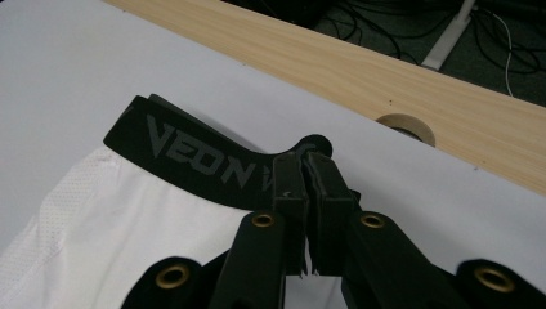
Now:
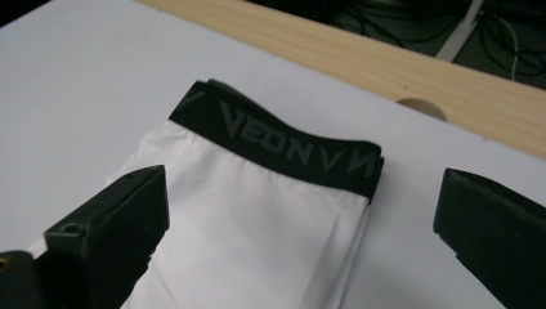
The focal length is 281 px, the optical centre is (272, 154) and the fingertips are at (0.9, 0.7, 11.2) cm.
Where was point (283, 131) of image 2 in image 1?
[221, 148]
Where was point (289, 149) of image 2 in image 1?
[225, 171]
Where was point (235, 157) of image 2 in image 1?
[157, 181]
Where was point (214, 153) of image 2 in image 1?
[135, 178]
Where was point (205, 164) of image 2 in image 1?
[125, 190]
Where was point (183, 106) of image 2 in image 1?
[115, 125]
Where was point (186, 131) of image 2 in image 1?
[110, 154]
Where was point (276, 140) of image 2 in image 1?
[210, 160]
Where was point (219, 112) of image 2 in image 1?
[145, 128]
